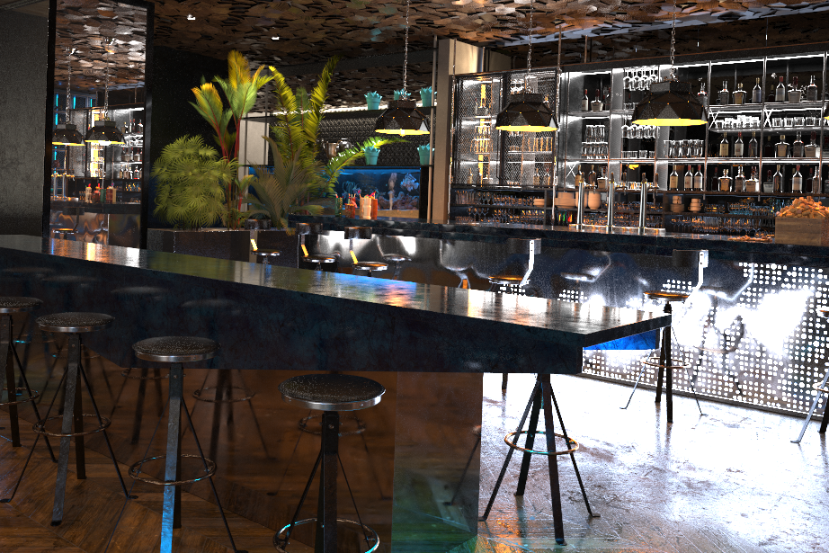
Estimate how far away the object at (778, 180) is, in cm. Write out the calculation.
Endpoints: (777, 165), (777, 193)
Real size ≈ 29.7 cm
Apparent size = 193 - 165 = 28 px
Focal length ≈ 800 px
Depth = focal length * real size / apparent size = 800 * 29.7 / 28 = 848.6 cm
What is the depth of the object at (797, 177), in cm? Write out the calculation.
Endpoints: (797, 165), (797, 193)
Real size ≈ 29.5 cm
Apparent size = 193 - 165 = 28 px
Depth = focal length * real size / apparent size = 800 * 29.5 / 28 = 842.9 cm
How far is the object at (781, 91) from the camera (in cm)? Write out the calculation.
Endpoints: (781, 76), (780, 102)
Real size ≈ 27.9 cm
Apparent size = sqrt((781 - 780)^2 + (102 - 76)^2) = 26 px
Depth = focal length * real size / apparent size = 800 * 27.9 / 26 = 858.5 cm
